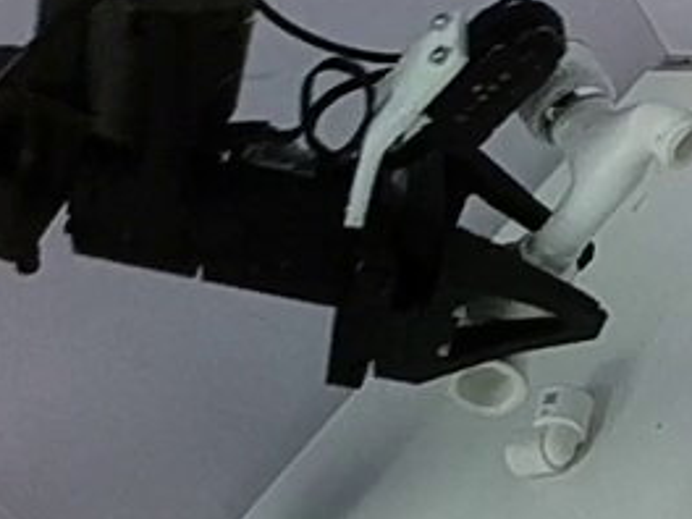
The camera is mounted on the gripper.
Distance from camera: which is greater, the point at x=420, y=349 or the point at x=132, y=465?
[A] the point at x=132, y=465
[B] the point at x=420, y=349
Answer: A
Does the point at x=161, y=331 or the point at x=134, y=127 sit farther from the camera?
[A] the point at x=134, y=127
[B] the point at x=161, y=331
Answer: B
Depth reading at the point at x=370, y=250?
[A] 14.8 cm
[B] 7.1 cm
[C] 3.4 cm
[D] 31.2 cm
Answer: D
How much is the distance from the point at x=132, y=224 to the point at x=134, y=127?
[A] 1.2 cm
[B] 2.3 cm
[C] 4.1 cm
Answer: C
